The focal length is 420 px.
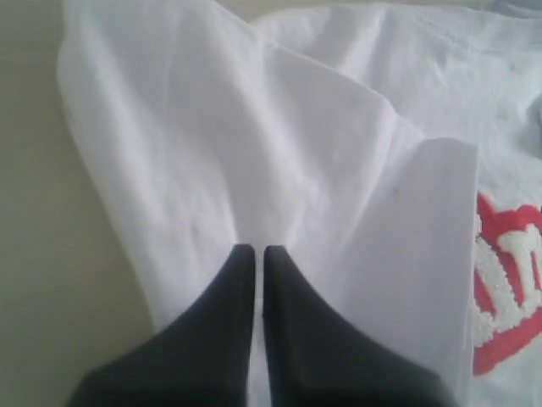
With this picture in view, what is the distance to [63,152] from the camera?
14.7cm

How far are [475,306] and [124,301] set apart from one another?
0.532 ft

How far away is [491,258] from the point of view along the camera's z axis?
8.58 inches

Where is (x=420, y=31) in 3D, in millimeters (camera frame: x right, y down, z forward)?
(71, -72, 198)

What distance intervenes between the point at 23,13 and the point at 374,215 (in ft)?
0.519

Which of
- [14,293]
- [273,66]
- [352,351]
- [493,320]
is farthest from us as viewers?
[493,320]

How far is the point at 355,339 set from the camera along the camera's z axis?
68 millimetres

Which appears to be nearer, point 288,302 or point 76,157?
point 288,302

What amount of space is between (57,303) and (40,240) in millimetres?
21

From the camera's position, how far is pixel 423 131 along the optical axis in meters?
0.200

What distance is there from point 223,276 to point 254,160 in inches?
2.47

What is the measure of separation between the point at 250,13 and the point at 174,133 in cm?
8.6

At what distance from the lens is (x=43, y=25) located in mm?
154

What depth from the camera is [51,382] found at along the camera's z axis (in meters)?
0.131

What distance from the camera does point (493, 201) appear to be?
0.231 metres

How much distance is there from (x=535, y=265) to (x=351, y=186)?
132mm

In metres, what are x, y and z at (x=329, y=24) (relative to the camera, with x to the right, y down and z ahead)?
(0.026, -0.069, 0.181)

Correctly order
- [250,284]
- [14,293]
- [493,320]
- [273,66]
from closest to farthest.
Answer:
[250,284] → [14,293] → [273,66] → [493,320]

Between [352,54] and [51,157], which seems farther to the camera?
[352,54]

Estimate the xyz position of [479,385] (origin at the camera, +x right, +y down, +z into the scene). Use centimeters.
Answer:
(9.8, 9.4, 19.7)

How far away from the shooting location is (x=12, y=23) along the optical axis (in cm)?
14.9

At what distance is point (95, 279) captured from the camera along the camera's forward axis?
0.467 feet

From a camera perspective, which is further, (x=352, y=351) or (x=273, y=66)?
(x=273, y=66)
